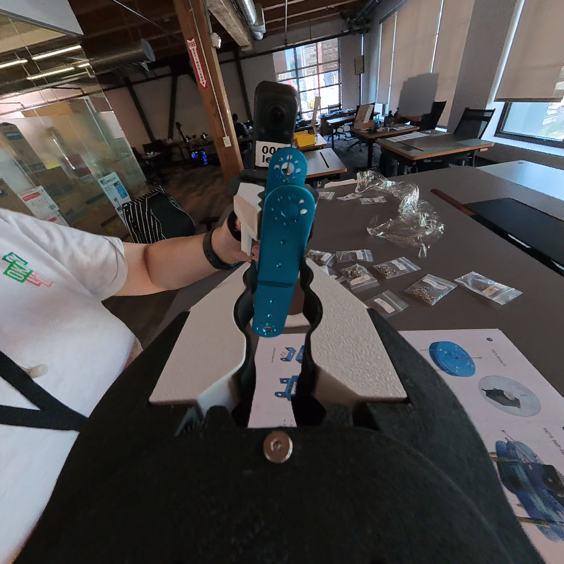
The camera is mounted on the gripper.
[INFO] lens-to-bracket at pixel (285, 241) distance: 0.13m
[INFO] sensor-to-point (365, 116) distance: 4.11m
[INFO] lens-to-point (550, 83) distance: 3.05m
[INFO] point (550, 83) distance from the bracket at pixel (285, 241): 5.18m
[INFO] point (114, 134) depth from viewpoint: 3.20m
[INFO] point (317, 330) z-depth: 0.08m
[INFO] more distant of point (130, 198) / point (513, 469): Point (130, 198)
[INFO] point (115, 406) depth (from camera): 0.06m
